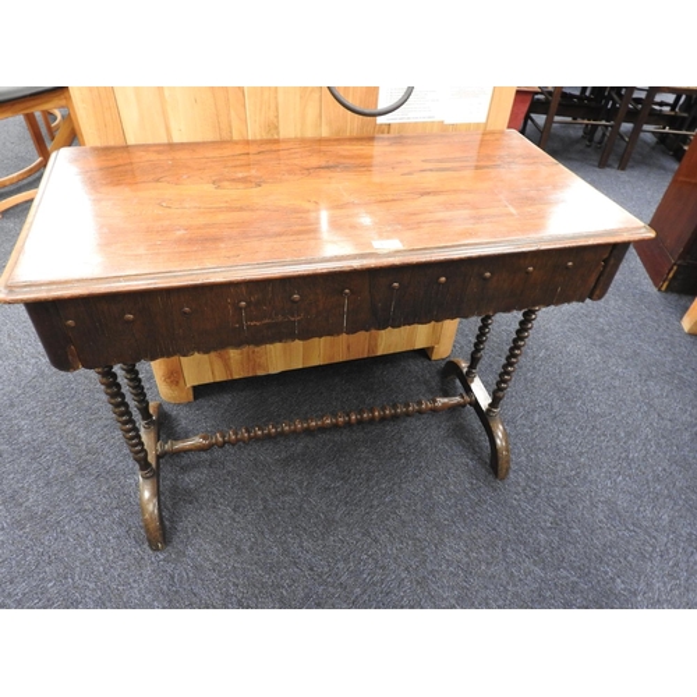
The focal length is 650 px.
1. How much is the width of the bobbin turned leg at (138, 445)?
Looks like 2.3 inches.
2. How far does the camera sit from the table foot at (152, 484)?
Close to 54.6 inches.
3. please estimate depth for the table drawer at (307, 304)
Its depth is about 42.3 inches.
